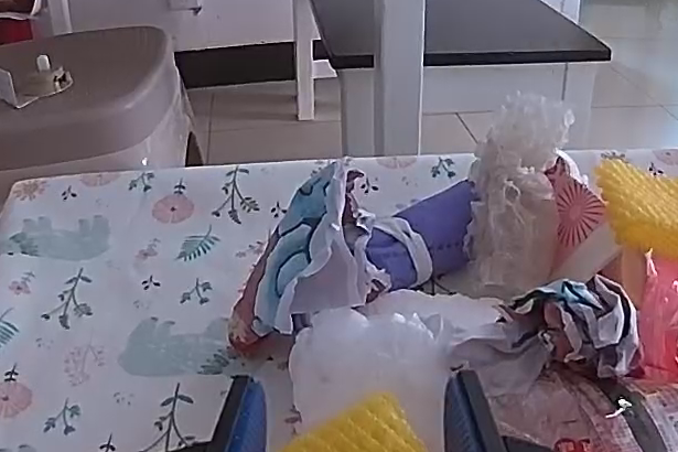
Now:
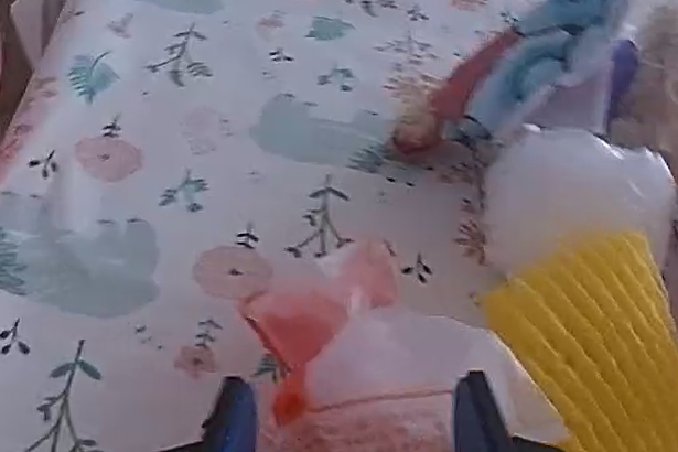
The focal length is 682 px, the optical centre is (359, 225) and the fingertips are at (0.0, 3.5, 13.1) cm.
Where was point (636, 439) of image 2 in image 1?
out of view
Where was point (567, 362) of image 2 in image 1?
out of view
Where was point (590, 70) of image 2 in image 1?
[325, 257]
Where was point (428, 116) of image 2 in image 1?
[241, 320]
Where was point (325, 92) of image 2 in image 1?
[186, 308]
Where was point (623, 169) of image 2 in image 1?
[370, 337]
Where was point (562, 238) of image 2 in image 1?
[326, 413]
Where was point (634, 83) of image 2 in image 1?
[471, 223]
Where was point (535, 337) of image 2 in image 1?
out of view
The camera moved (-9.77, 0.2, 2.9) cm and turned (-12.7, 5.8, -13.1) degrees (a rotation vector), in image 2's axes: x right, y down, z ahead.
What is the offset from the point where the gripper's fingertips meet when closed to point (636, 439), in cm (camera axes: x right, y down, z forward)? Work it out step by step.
In image 1: out of view, so can't triangulate
Depth by eye ~ 16.5 cm
Right of the camera ~ 7.4 cm
Down from the camera ~ 5.7 cm
From the fingertips = (right, down, depth) - fingertips = (7.4, 5.7, 16.5) - (0.0, 3.5, 13.1) = (7.4, 2.2, 3.4) cm
Would closing now pinch that exact spot? no
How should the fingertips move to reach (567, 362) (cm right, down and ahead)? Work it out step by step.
In image 1: out of view, so can't triangulate
Depth by eye ~ 16.2 cm
Right of the camera ~ 5.2 cm
Down from the camera ~ 3.4 cm
From the fingertips = (right, down, depth) - fingertips = (5.2, 3.4, 16.2) - (0.0, 3.5, 13.1) = (5.2, -0.1, 3.1) cm
Would closing now pinch that exact spot? no
